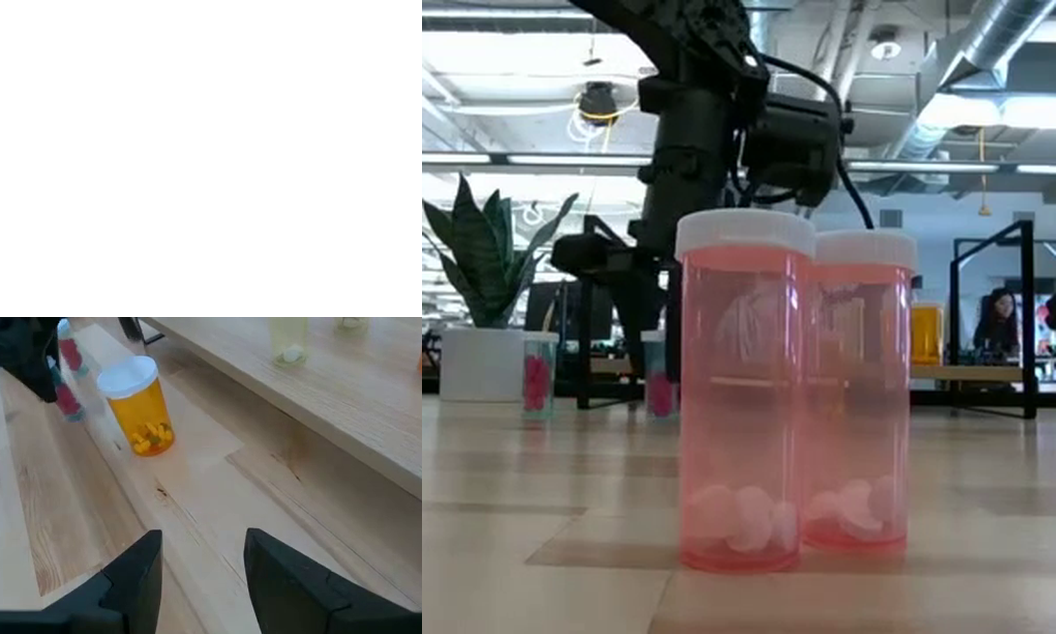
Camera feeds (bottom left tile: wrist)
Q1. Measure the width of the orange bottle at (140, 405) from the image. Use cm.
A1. 4.0 centimeters wide.

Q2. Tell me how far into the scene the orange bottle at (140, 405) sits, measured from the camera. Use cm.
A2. I'd say 24.5 centimeters.

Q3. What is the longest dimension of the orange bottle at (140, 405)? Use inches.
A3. I make the orange bottle at (140, 405) about 3.1 inches.

